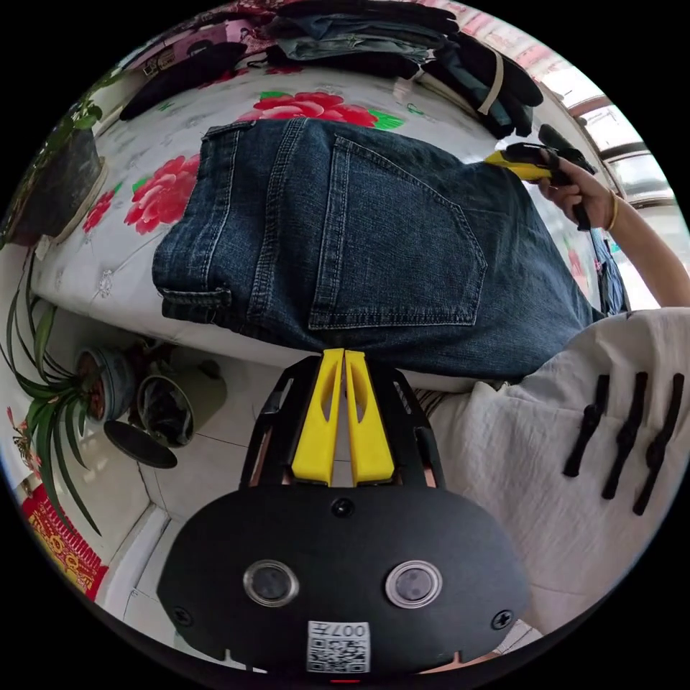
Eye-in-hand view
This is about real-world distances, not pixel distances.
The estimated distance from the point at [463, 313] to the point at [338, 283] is 4.5 inches.
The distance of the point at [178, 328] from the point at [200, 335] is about 1.0 inches.
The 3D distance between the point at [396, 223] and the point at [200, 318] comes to 6.8 inches.
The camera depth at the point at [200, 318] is 5.2 inches.
